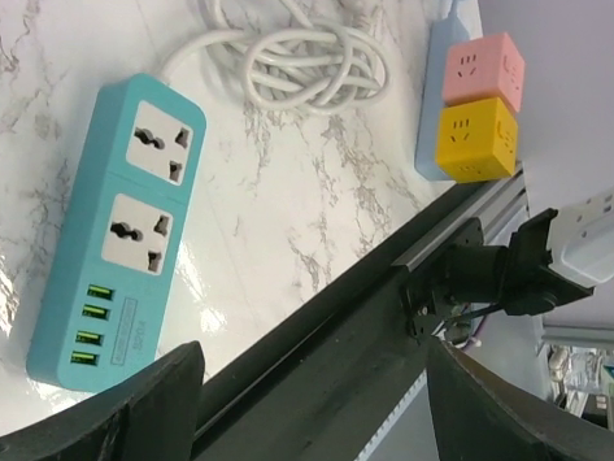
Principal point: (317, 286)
(1) pos of the yellow plug relative to cam, x right, y down, z forward, in mm
Solution: (151, -144, 474)
(2) If the gripper had to move its fingertip point to the teal power strip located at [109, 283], what x, y, z displacement in mm along the camera axes (x right, y down, z forward) would that be?
Solution: (-97, -20, 91)
